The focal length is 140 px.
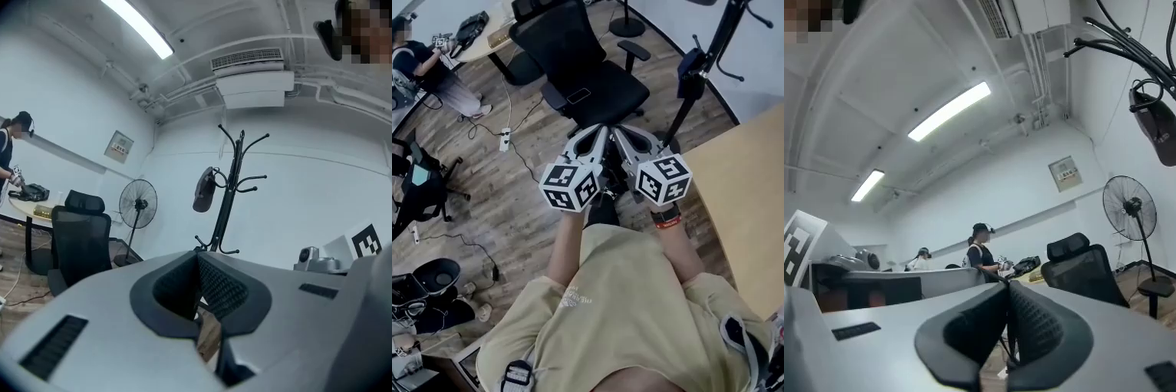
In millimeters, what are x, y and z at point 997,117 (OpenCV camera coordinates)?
(302, -1575, 2750)

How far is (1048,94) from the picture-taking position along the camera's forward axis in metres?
2.140

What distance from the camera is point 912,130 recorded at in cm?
214.9

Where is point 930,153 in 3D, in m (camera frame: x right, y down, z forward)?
(-1.152, -0.969, 3.320)

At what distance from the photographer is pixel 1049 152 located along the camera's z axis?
264.4 centimetres

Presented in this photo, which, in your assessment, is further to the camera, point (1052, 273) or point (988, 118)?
point (988, 118)

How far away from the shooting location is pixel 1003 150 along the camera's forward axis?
3.122 meters

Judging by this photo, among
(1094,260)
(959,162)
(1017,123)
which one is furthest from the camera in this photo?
(959,162)

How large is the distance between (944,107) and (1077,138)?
7.984 feet

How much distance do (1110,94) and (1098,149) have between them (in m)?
1.171

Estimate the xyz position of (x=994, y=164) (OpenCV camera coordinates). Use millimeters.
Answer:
(301, -691, 3145)

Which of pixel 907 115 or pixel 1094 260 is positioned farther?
pixel 907 115

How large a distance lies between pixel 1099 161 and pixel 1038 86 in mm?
1715

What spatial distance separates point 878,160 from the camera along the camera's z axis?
3.108 meters

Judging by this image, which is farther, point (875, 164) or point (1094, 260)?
point (875, 164)

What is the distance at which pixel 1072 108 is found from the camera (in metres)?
2.356

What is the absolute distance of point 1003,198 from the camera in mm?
2890

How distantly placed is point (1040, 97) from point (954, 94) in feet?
4.810

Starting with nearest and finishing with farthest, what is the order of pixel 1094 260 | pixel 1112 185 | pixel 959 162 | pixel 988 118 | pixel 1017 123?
pixel 1094 260 → pixel 1112 185 → pixel 1017 123 → pixel 988 118 → pixel 959 162

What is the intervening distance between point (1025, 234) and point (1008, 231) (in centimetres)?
33.0

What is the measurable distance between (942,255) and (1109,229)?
353.9 cm

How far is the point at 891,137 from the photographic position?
110.13 inches

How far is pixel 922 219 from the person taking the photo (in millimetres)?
3770
